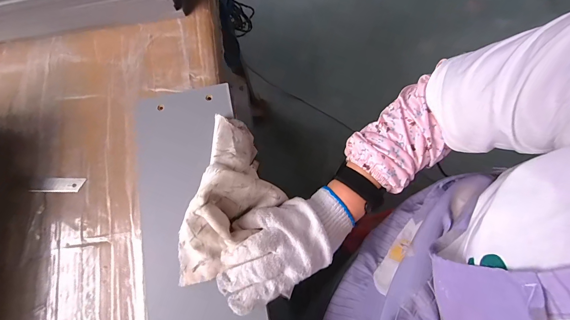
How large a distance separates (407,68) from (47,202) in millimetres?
1372

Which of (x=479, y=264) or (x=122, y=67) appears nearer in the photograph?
(x=479, y=264)

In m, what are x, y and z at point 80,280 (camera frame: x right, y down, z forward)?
(-0.241, 0.142, 0.342)

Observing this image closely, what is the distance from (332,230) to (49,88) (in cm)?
43.4

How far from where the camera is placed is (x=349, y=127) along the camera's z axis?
1.23 meters

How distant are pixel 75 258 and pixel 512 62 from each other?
486 millimetres

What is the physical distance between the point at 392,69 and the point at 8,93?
1314mm

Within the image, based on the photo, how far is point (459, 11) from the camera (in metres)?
1.53

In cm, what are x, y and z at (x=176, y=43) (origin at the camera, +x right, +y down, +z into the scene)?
(-15.7, -17.0, 42.2)

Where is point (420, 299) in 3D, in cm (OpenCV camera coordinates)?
(16.2, 16.7, 34.7)

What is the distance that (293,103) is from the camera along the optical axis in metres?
1.27

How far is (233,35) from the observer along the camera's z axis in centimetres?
80.4

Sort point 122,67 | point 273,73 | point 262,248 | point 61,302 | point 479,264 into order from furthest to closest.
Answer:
point 273,73
point 122,67
point 61,302
point 262,248
point 479,264

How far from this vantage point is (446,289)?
28.4 centimetres

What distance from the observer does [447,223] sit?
1.217 ft

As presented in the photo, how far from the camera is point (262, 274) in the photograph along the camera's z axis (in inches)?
11.57

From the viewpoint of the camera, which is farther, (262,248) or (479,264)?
(262,248)

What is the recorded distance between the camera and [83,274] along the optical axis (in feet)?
1.13

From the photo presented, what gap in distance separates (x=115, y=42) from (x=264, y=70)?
97.8 cm

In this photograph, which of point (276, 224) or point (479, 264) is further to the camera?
point (276, 224)

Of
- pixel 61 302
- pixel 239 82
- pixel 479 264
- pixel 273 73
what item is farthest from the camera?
pixel 273 73

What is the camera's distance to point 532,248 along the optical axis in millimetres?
196

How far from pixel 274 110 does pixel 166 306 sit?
2.915 feet
